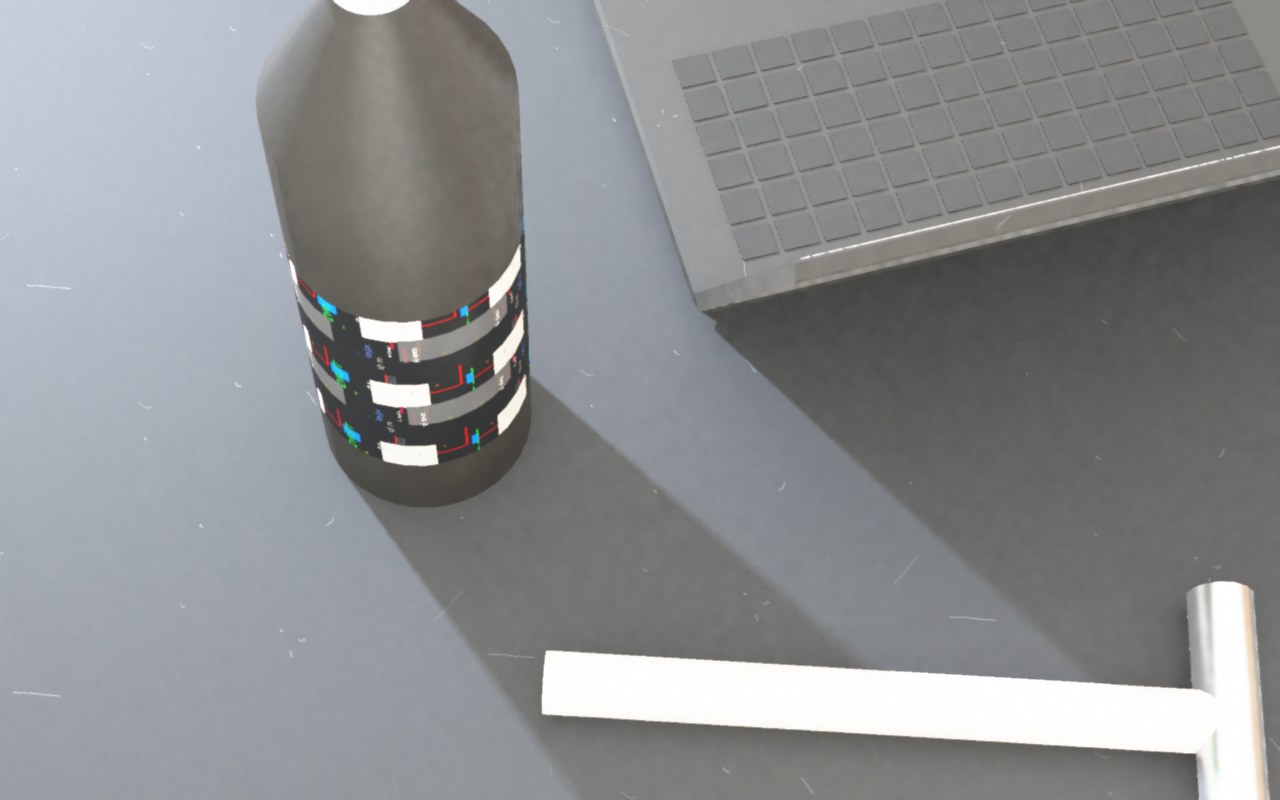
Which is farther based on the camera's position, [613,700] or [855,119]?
[855,119]

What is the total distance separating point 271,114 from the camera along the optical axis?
29.34 inches

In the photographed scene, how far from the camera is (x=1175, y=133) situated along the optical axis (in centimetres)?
102.7

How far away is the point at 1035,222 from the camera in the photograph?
80.7cm

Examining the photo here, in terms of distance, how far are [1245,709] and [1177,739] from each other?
2.9 centimetres

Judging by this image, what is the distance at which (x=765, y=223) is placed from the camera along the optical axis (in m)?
1.00

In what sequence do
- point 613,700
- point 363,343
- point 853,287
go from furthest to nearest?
point 853,287 → point 613,700 → point 363,343

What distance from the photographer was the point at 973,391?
0.98m

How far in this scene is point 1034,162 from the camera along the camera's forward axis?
1.02 meters

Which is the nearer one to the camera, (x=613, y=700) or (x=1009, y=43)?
(x=613, y=700)

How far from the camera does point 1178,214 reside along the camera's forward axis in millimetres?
1022

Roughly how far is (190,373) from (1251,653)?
45.5cm

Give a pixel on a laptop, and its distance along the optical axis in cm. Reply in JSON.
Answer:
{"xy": [930, 124], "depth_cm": 102.6}

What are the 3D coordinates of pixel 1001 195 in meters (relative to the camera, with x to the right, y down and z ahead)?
(0.161, -0.091, 1.009)

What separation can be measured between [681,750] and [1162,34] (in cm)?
41.3

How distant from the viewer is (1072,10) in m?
1.06

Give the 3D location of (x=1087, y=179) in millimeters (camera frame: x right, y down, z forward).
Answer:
(200, -99, 1014)

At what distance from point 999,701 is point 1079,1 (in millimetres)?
359
